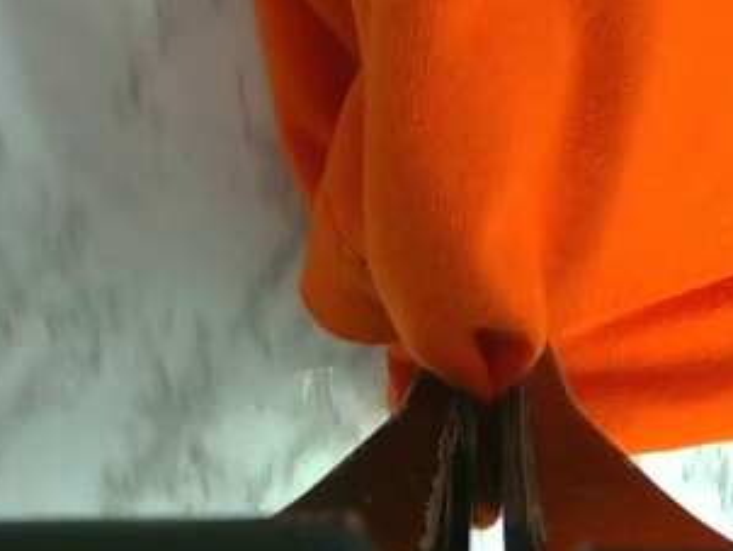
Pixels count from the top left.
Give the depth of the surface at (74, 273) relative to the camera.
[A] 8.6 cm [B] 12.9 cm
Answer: [B] 12.9 cm
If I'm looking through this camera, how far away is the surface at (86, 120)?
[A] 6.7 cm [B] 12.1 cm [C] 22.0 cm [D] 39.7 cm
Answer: [B] 12.1 cm
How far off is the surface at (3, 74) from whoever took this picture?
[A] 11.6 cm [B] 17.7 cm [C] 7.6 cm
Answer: [A] 11.6 cm
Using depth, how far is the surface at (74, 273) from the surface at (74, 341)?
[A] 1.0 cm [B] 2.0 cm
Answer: [A] 1.0 cm
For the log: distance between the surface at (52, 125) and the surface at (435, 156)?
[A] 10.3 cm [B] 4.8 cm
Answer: [B] 4.8 cm
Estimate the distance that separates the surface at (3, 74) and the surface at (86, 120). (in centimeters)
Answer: 1.0 cm
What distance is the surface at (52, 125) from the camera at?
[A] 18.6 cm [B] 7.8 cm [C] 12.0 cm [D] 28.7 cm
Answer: [C] 12.0 cm
